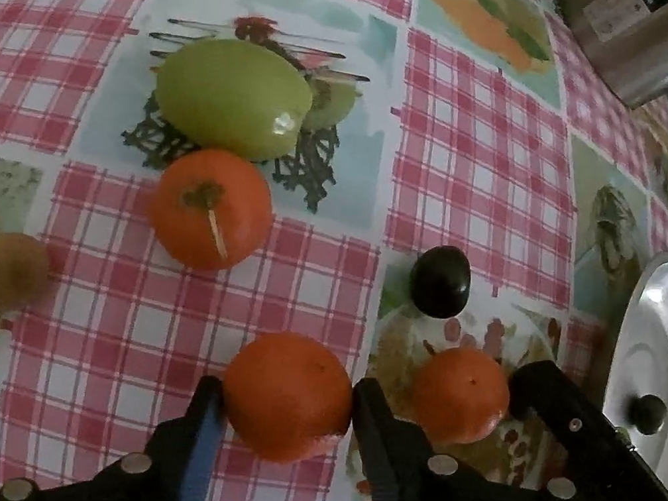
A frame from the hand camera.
Work out how far the green fruit at (231,95) is from the camera's viewpoint. (Unit: inches)
4.4

To pick up the small orange fruit at (286,388), how wide is it across? (Unit: inches)
1.4

Compare the depth of the dark fruit at (441,275) and the small orange fruit at (286,388). Which is farther?
dark fruit

What distance separates the dark fruit at (441,275) from the green fruit at (231,95)? (Unit: inches)
3.6

